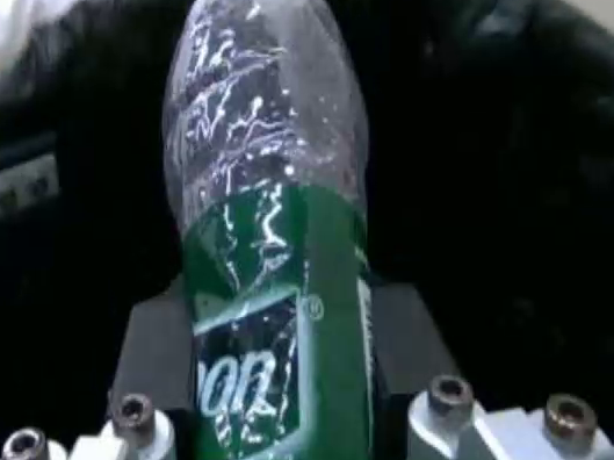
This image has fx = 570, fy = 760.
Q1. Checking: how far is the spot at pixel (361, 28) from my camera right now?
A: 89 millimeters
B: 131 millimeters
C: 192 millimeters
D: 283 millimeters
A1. C

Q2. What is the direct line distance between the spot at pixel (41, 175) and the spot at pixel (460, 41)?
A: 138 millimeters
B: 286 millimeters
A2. A

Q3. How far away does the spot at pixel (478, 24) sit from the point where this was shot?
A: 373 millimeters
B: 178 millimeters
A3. B

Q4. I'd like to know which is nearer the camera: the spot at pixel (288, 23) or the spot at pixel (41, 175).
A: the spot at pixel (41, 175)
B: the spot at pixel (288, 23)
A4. B

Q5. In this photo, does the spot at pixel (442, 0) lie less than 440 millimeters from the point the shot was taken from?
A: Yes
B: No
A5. A

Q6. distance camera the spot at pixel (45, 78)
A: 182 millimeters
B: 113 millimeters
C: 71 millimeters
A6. A

